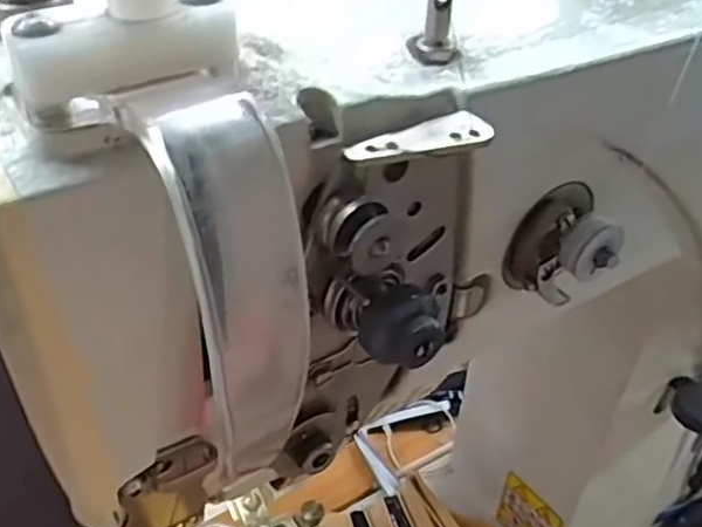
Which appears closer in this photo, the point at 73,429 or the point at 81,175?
the point at 81,175

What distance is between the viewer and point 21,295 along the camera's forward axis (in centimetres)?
15.3

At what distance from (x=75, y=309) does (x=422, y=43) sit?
0.389 feet

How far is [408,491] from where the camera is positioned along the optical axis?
1.739 feet

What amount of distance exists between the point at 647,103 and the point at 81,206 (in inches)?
6.74

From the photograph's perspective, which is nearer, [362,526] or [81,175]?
[81,175]

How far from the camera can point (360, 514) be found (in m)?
0.540

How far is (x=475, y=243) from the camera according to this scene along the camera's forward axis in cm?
23.2

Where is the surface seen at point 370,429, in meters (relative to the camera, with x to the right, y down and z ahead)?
(0.014, 0.139, 0.616)

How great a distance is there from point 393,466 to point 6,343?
0.472 m

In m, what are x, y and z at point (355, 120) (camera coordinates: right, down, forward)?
(0.000, -0.035, 0.187)

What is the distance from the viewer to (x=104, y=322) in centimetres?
17.0

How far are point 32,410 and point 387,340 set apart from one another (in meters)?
0.089

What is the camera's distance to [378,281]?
0.678 ft

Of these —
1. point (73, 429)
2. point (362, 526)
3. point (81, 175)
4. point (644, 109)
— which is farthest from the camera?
point (362, 526)

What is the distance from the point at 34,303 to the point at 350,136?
0.281ft

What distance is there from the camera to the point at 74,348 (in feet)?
0.552

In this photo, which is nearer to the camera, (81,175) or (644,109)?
(81,175)

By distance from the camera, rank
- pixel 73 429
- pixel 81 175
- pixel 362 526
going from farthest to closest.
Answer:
pixel 362 526 > pixel 73 429 > pixel 81 175

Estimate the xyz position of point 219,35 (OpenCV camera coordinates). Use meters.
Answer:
(-0.029, -0.049, 0.160)

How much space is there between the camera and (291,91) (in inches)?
7.18

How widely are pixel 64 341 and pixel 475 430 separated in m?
0.424

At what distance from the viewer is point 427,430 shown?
627 mm
